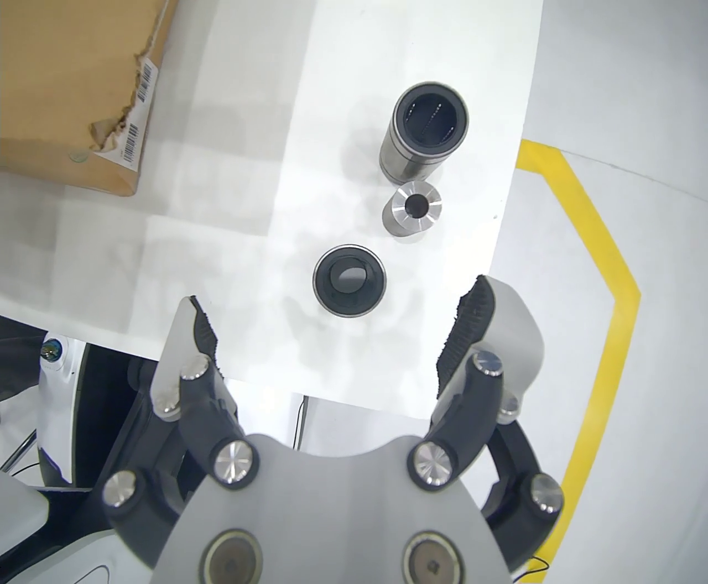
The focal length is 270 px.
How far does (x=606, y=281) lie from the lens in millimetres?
791

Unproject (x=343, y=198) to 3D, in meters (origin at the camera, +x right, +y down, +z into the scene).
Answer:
(0.000, -0.076, 0.243)

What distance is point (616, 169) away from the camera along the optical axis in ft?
2.53

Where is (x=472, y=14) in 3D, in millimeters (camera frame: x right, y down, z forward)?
(122, -249, 224)

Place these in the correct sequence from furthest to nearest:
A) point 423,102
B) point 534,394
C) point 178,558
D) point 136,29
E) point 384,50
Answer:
point 534,394, point 384,50, point 423,102, point 136,29, point 178,558

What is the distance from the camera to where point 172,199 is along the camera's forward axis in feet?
0.81

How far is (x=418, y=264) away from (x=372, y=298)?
0.290ft

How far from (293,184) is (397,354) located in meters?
0.19

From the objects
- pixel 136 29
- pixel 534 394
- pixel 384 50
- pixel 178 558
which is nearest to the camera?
pixel 178 558

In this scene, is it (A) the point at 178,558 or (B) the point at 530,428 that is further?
(B) the point at 530,428

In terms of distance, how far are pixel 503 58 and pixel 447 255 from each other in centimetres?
19.2

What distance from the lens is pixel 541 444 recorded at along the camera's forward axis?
0.83 meters

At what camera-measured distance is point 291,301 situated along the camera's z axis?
0.827 ft

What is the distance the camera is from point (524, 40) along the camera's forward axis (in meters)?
0.22

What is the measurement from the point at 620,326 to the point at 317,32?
116.7cm

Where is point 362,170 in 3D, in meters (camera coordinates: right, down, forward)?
(0.017, -0.101, 0.241)

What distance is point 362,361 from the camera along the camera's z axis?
0.833ft

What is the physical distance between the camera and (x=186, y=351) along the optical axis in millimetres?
88

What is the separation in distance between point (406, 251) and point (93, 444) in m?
0.75

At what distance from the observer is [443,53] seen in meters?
0.23

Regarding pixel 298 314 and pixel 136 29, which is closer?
pixel 136 29

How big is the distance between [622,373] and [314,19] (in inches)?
49.71

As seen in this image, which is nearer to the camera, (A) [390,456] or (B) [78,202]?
(A) [390,456]
